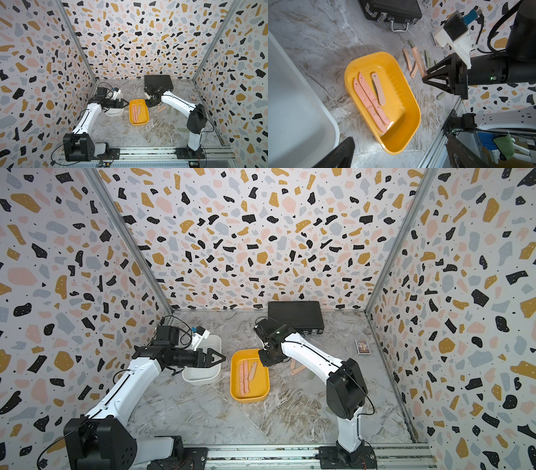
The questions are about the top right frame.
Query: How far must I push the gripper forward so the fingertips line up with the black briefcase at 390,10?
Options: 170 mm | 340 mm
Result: 340 mm
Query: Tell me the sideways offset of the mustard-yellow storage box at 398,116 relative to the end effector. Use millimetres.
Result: left: 7 mm
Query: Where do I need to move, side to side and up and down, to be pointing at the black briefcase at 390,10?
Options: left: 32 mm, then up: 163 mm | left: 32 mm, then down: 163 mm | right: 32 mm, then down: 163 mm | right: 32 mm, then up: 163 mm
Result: left: 32 mm, then up: 163 mm
